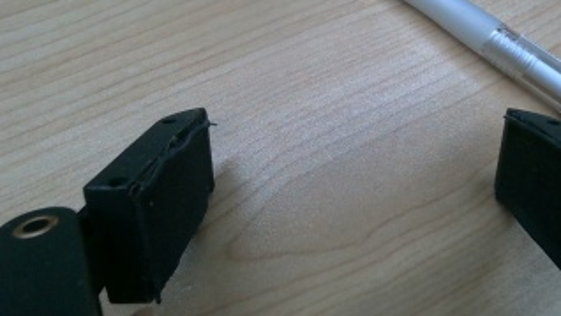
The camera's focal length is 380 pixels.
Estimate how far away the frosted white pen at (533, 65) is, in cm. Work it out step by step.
Real size ≈ 1.2 cm
Edges: (521, 84), (544, 50)
Apparent size = sqrt((544 - 521)^2 + (84 - 50)^2) = 41 px
Distance from the camera = focal length * real size / apparent size = 380 * 1.2 / 41 = 11.1 cm
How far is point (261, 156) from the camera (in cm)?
10.8
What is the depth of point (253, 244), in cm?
9.7
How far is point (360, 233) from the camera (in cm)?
9.8
